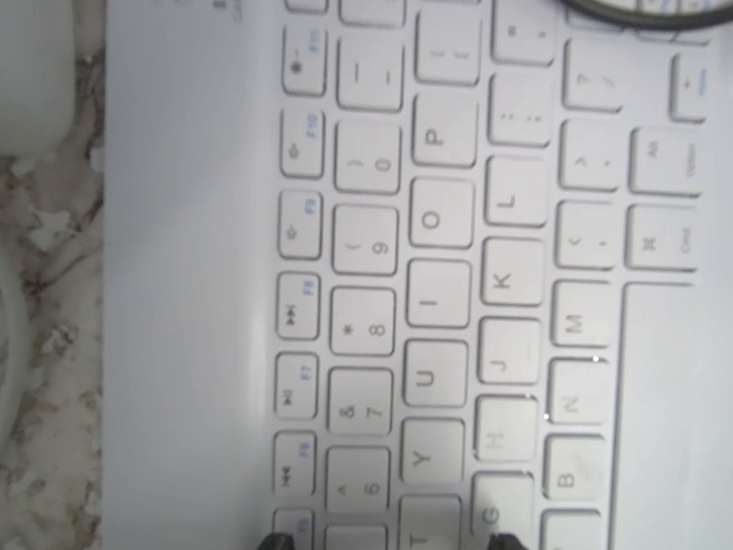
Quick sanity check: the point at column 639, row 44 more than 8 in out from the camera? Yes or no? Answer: no
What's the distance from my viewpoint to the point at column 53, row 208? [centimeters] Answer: Approximately 10.3 cm.
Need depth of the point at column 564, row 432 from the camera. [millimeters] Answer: That's 99 mm.
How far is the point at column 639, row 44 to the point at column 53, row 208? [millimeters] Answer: 142 mm
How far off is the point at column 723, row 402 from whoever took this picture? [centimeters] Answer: Somewhere near 10.0 cm.
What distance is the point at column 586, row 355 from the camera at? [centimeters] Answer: Roughly 10.0 cm from the viewpoint.
